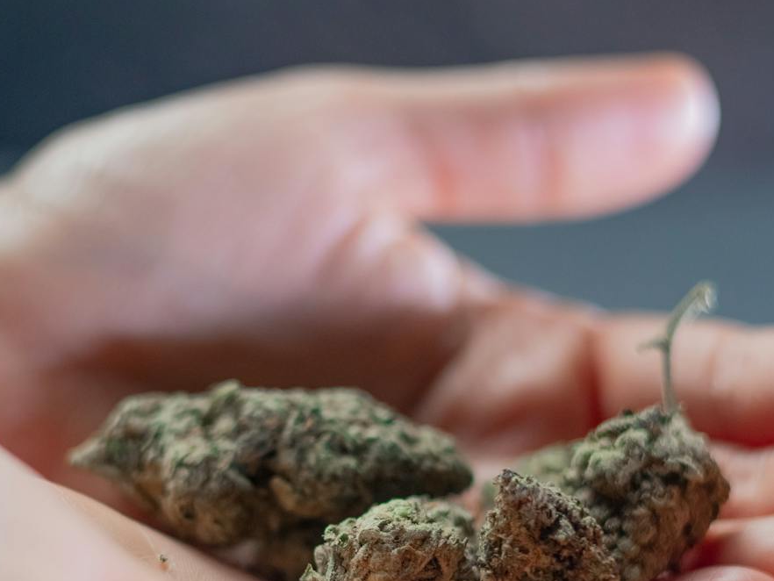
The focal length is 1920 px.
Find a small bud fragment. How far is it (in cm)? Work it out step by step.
Pixel: (266, 461)
Endpoints: (70, 457), (468, 467)
Apparent size = sqrt((468 - 70)^2 + (467 - 457)^2) = 398 px
Physical size ≈ 4.6 cm
Distance = focal length * physical size / apparent size = 1920 * 4.6 / 398 = 22.2 cm
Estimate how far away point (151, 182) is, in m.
0.26
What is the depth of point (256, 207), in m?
0.26
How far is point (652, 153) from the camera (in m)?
0.27
